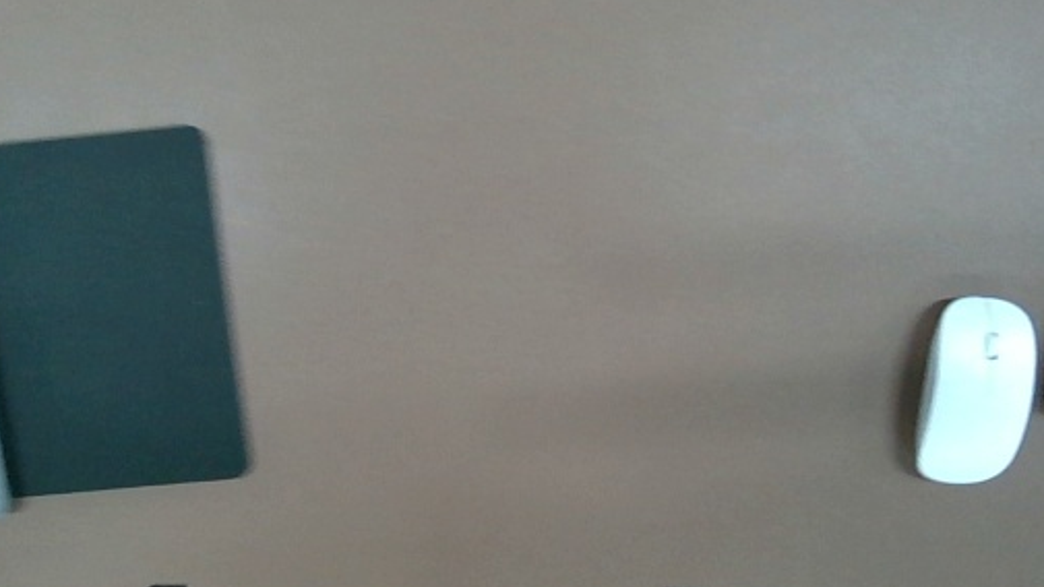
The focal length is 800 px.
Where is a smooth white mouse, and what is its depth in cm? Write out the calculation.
Pixel: (976, 402)
Opposite edges: (967, 483), (990, 298)
Size in the image = √((990 − 967)² + (483 − 298)²) = 186 px
True size ≈ 11.1 cm
Depth = focal length × true size ÷ size in the image = 800 × 11.1 ÷ 186 = 47.7 cm
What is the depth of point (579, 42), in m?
0.444
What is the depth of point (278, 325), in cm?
46.7
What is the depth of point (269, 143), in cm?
45.0
